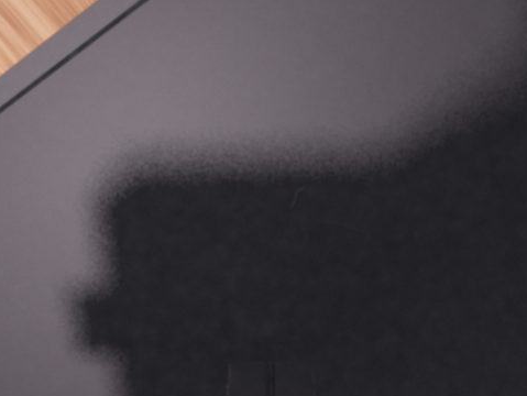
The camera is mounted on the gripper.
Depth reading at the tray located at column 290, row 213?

Maybe 0.131 metres.

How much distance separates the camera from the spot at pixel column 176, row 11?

Around 0.115 metres.

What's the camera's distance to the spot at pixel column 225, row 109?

Looks like 0.122 metres.

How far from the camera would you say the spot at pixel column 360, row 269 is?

It's roughly 0.137 metres from the lens.

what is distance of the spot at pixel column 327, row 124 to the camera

0.125 metres.

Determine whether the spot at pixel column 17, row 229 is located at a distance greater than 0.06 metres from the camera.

yes

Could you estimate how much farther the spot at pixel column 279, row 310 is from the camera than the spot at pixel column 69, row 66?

Around 0.022 metres, I think.

